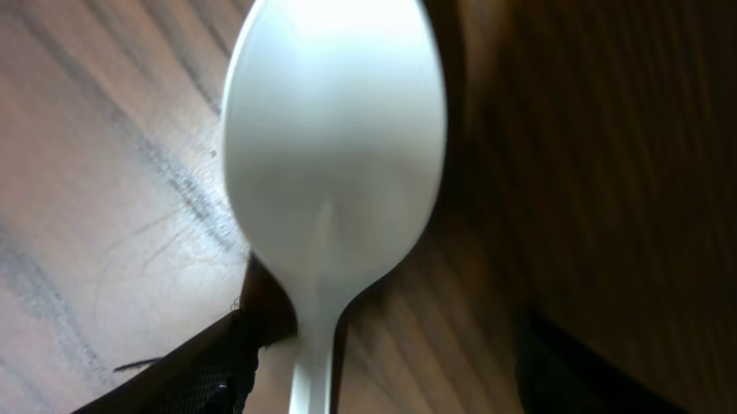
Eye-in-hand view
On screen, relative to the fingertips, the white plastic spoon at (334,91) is higher.
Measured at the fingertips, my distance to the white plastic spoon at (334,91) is 5.7 cm.
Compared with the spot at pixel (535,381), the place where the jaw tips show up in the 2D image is higher.
